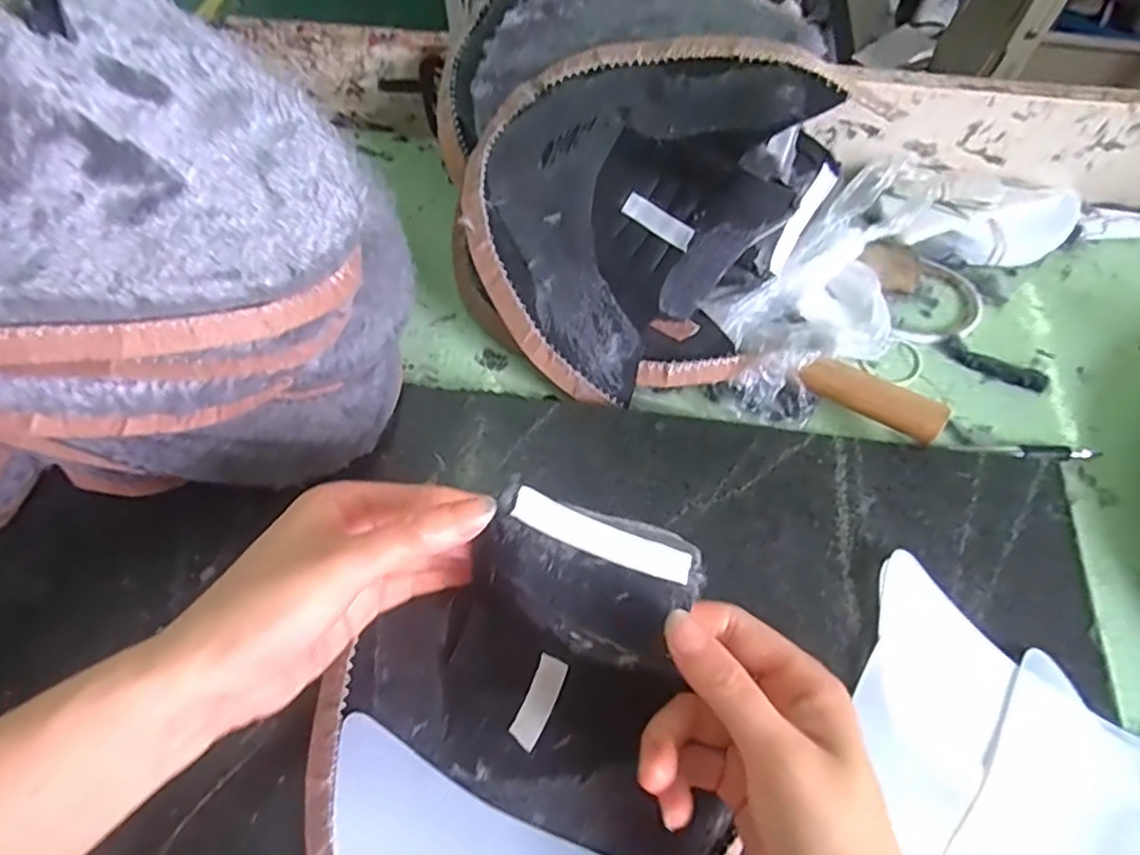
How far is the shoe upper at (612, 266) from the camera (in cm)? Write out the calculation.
Endpoints: (461, 206), (794, 206)
Physical span ~ 20.9 cm
Apparent span = 794 - 461 = 333 px
Focal length ~ 660 px
Distance from the camera = focal length * physical span / apparent span = 660 * 20.9 / 333 = 41.4 cm
